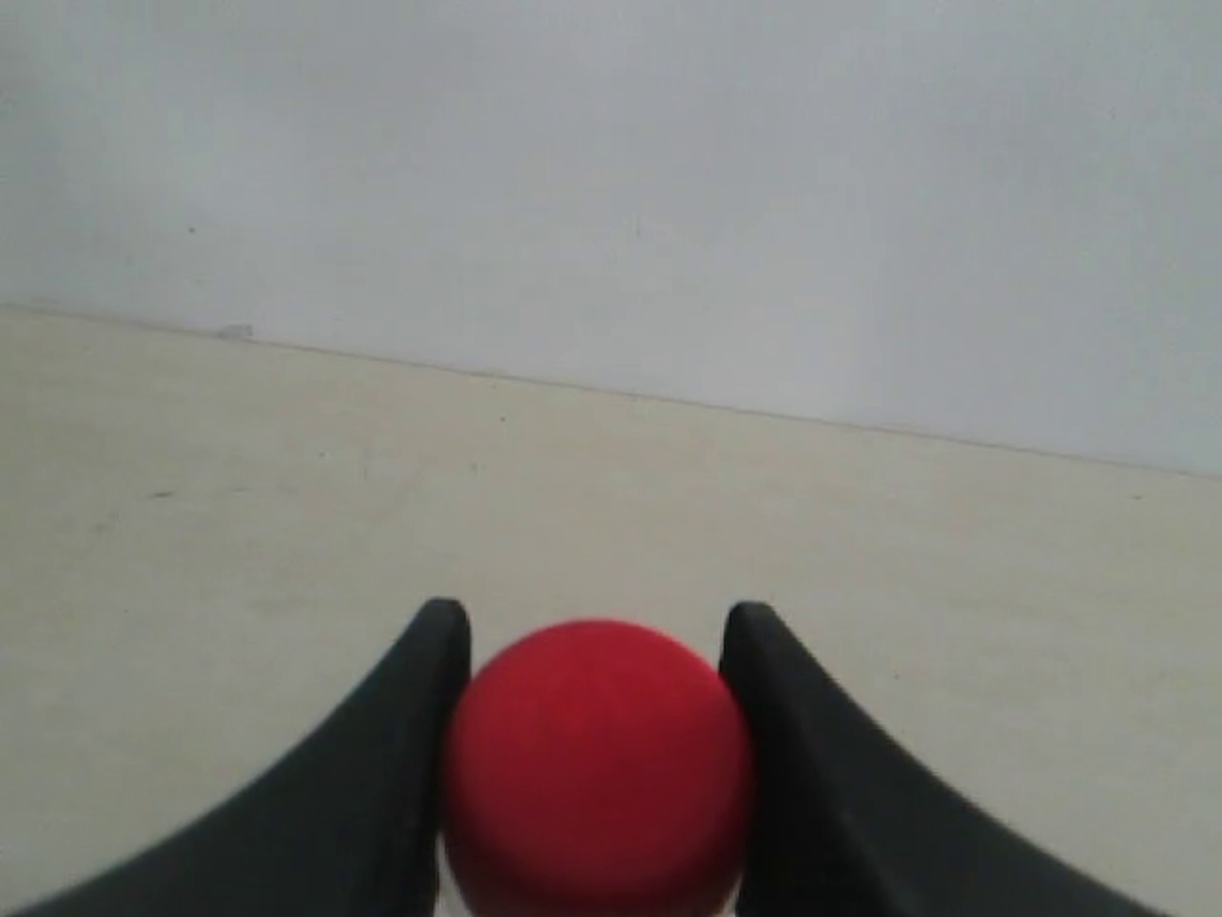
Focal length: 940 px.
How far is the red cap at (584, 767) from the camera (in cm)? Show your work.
Physical span ~ 3.1 cm
Endpoints: (443, 767), (753, 767)
Apparent span = 753 - 443 = 310 px
Depth = focal length * physical span / apparent span = 940 * 3.1 / 310 = 9.4 cm
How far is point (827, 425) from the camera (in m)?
0.507
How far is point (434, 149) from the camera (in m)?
0.426
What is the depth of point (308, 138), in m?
0.432
